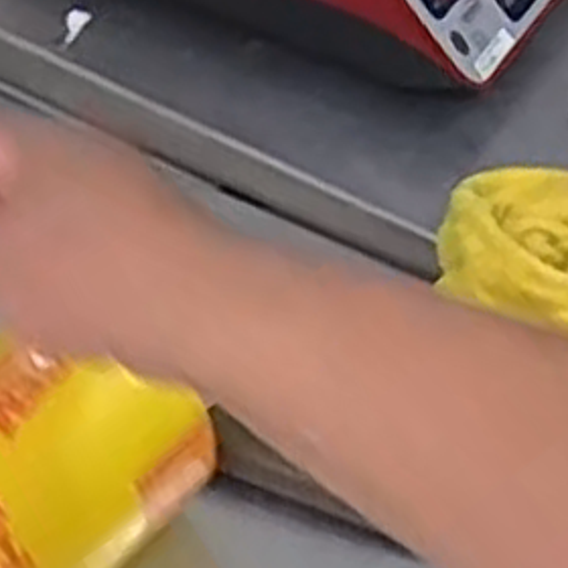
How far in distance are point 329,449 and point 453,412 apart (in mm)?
39

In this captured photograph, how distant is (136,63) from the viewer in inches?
29.79

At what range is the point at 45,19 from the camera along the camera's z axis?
0.77m

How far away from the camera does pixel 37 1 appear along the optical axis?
2.597 feet

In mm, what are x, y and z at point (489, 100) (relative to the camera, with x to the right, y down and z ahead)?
(116, -104, 767)

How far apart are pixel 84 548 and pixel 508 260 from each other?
22.5 centimetres

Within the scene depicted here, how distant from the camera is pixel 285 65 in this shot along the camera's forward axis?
0.76 m

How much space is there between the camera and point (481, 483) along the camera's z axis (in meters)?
0.38

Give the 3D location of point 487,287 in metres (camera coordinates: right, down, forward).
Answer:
(0.090, 0.001, 0.611)

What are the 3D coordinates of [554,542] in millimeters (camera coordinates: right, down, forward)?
(71, 68, 370)

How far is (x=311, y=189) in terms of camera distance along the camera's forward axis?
2.278 feet

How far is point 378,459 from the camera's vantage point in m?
0.39

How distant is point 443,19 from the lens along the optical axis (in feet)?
2.32

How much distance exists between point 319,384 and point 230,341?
0.092 ft

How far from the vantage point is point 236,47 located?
766 millimetres

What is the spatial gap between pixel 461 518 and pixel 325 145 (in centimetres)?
36.1
